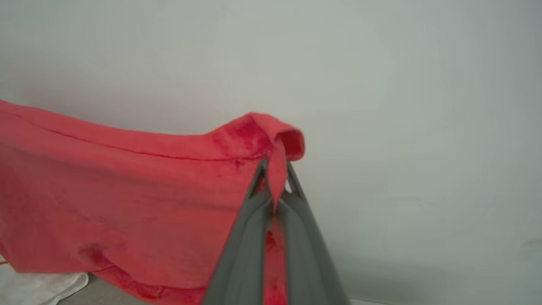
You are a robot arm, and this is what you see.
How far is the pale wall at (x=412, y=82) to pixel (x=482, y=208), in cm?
~21.4 centimeters
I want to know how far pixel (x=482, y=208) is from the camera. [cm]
~27.8 centimeters
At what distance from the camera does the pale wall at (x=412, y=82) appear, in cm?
~20.7 centimeters
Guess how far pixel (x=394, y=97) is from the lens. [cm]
~21.8 centimeters
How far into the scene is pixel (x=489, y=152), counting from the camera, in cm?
~23.5 centimeters
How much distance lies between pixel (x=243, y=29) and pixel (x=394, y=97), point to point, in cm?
~16.1 centimeters
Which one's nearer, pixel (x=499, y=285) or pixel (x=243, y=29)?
pixel (x=243, y=29)
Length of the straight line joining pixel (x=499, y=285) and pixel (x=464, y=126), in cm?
~36.6 centimeters
